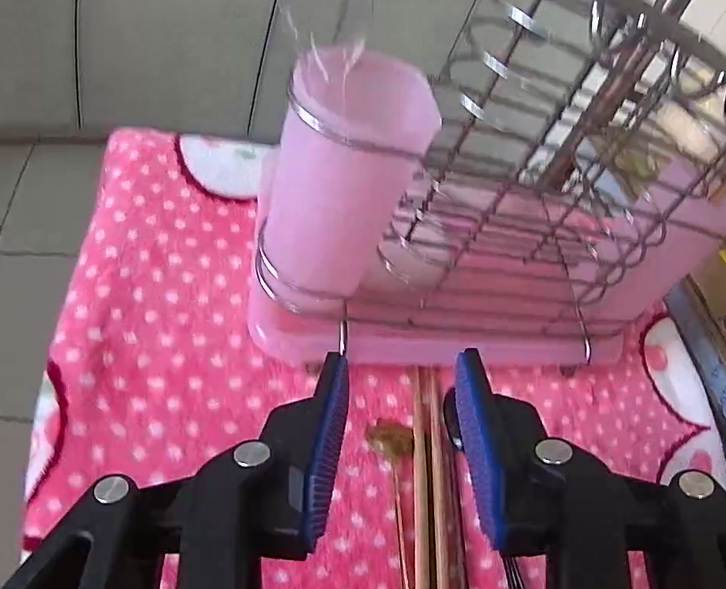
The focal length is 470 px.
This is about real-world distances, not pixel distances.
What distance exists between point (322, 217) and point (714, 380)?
45.0 centimetres

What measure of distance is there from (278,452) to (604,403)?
0.32 meters

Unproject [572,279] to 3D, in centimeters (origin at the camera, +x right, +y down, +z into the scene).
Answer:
(15.4, -0.9, 32.7)

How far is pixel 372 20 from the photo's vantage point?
0.83m

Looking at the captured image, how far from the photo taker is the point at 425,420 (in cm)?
27.9

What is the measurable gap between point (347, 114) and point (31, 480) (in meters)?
0.23

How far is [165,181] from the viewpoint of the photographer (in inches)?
12.20

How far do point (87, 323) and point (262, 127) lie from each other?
0.86 m

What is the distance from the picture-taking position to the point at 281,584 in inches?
8.01

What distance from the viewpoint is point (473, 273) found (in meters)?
0.31

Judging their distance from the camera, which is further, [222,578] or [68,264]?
[68,264]

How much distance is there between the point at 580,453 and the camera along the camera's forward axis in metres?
0.08

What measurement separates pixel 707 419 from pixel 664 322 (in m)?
0.10

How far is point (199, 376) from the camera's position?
0.26 metres

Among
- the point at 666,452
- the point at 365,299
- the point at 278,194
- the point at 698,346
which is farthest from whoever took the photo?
the point at 698,346

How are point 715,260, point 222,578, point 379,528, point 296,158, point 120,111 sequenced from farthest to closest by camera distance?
point 120,111, point 715,260, point 379,528, point 296,158, point 222,578

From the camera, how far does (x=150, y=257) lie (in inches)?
10.97

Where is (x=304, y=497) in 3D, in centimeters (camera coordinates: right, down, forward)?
(-1.1, 3.6, 7.7)

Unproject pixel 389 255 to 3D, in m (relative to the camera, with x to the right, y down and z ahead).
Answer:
(0.017, -0.024, 0.295)

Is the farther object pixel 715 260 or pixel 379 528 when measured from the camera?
pixel 715 260

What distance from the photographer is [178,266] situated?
0.934 feet

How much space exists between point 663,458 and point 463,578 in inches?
7.79

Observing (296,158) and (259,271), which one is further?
(259,271)
